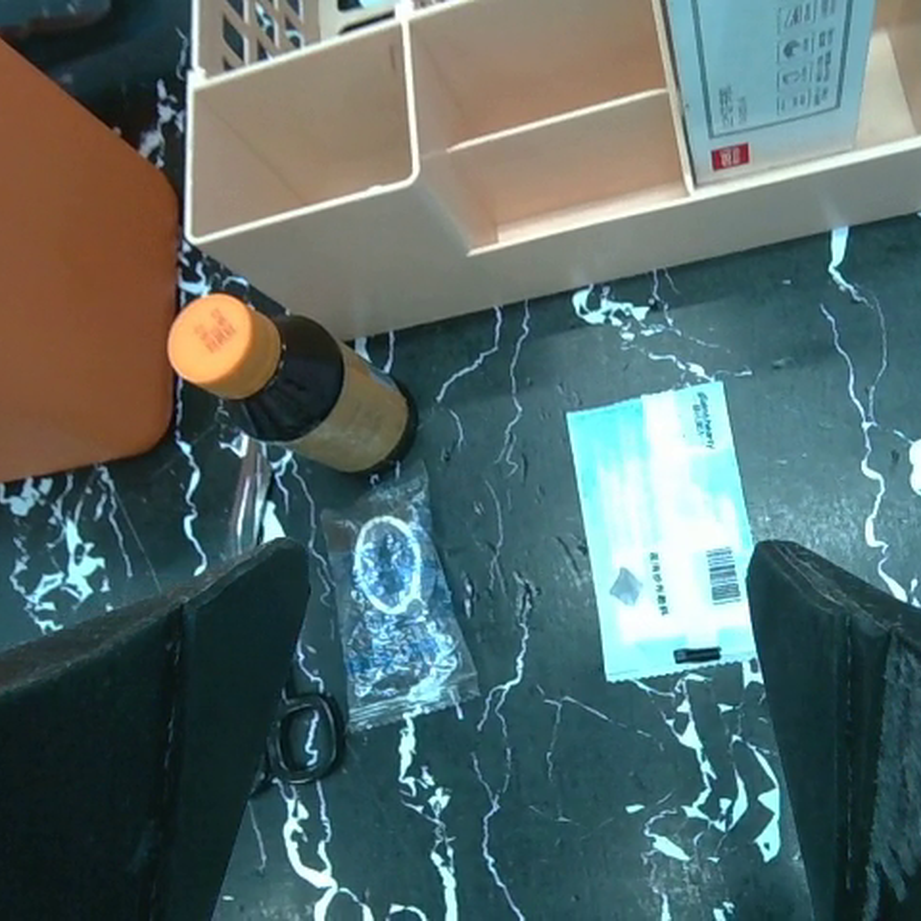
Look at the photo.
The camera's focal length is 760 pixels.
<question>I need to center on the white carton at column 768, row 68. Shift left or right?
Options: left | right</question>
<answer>right</answer>
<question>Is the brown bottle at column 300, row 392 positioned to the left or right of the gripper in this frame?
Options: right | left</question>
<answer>left</answer>
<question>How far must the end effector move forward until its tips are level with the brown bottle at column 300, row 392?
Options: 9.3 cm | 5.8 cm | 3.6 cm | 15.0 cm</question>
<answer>9.3 cm</answer>
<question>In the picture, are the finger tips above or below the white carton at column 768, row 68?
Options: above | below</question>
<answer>below</answer>
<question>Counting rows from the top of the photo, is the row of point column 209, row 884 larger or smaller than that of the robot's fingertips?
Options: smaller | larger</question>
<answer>larger</answer>
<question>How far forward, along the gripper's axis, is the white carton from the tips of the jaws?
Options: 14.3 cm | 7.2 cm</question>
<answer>14.3 cm</answer>
